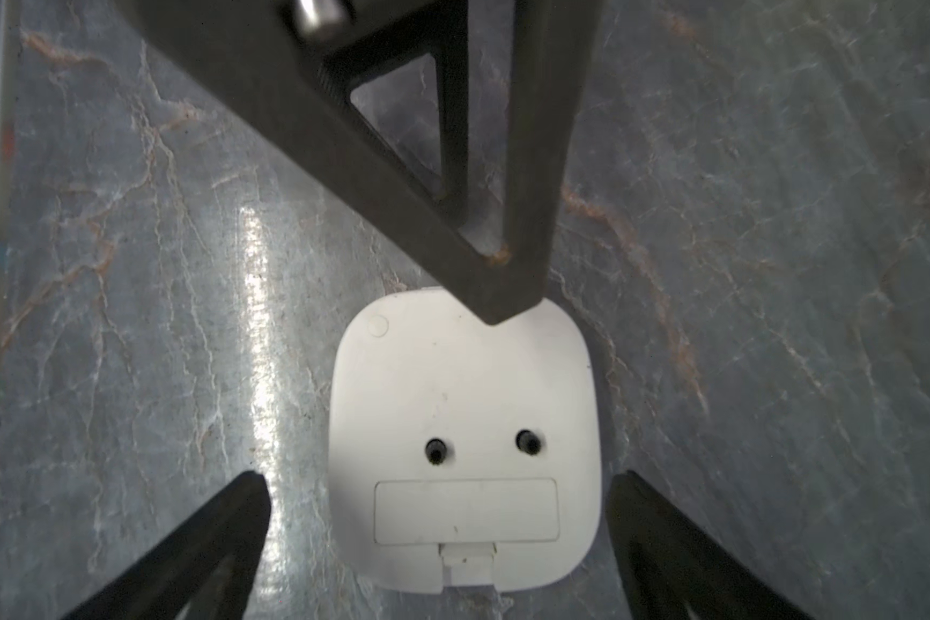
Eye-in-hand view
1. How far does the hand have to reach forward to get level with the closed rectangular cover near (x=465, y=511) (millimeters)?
around 8 mm
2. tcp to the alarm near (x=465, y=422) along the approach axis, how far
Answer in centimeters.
around 2.4 cm
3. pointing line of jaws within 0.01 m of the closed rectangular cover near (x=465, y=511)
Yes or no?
no
